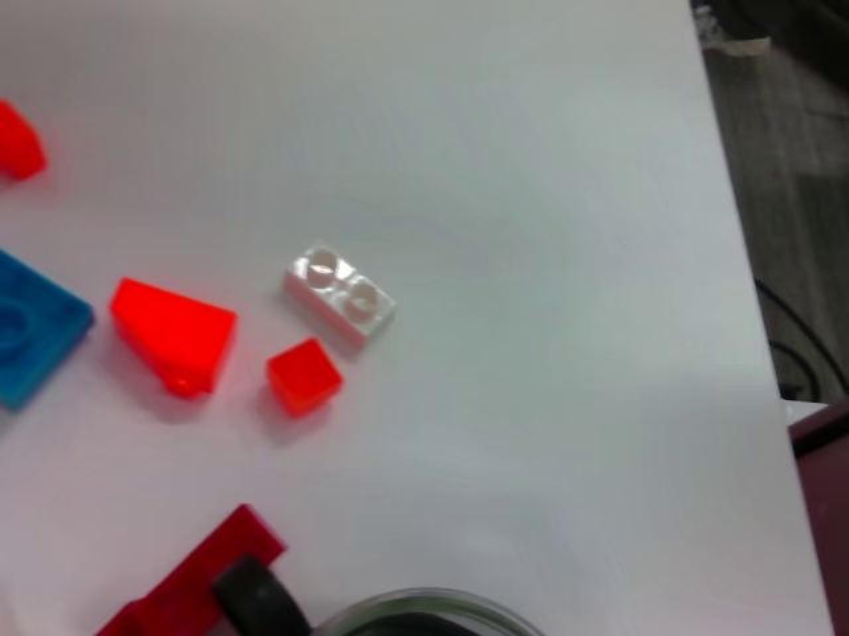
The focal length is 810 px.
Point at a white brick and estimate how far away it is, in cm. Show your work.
Location: (341, 293)
Endpoints: (297, 258), (379, 327)
Size in pixels = sqrt((379 - 297)^2 + (327 - 258)^2) = 107 px
Actual size ≈ 3.2 cm
Depth = focal length * actual size / size in pixels = 810 * 3.2 / 107 = 24.2 cm
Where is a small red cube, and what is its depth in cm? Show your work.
Location: (303, 378)
Endpoints: (287, 351), (320, 407)
Size in pixels = sqrt((320 - 287)^2 + (407 - 351)^2) = 65 px
Actual size ≈ 1.8 cm
Depth = focal length * actual size / size in pixels = 810 * 1.8 / 65 = 22.4 cm
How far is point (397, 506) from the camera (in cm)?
21.9
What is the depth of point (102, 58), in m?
0.262
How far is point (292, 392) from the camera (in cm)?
21.5
